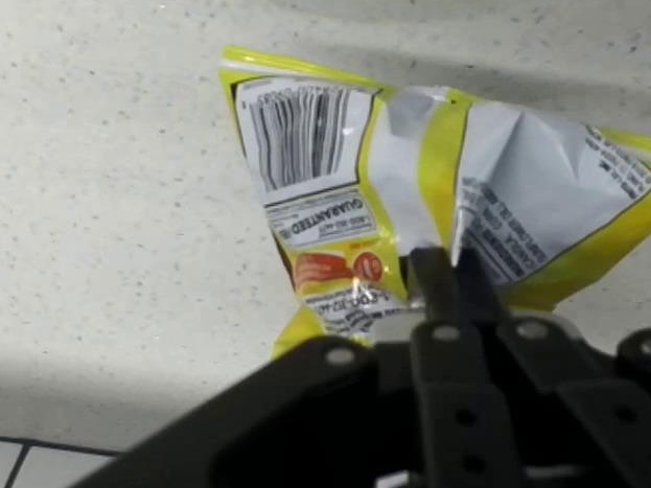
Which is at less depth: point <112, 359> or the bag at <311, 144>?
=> bag at <311, 144>
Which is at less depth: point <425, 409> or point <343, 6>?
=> point <425, 409>
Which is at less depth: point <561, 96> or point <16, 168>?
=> point <561, 96>
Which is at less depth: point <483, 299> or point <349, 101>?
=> point <483, 299>
